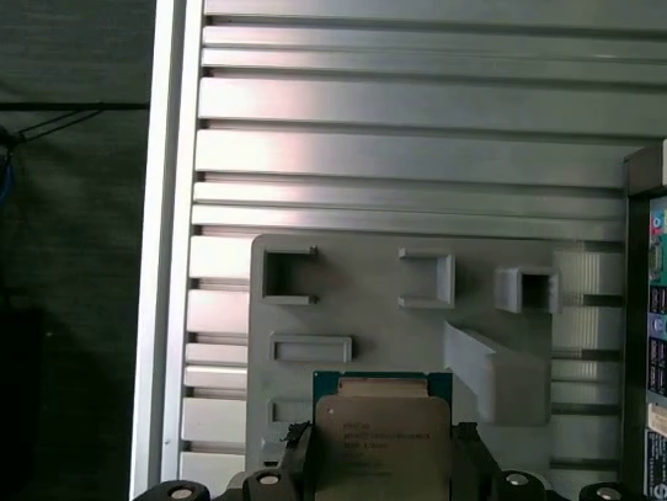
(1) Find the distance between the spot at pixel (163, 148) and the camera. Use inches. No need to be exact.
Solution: Estimated at 15 in.
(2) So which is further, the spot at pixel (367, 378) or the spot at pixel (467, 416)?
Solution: I'd go with the spot at pixel (467, 416).
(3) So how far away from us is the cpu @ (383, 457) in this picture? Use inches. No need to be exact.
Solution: About 6 in.
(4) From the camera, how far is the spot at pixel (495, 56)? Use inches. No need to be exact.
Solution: Estimated at 14 in.
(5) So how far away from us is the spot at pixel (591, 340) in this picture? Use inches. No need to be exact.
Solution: It's roughly 14 in from the lens.
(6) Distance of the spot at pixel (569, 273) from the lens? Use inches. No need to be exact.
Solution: I'd estimate 14 in.
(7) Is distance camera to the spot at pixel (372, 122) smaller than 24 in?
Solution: yes
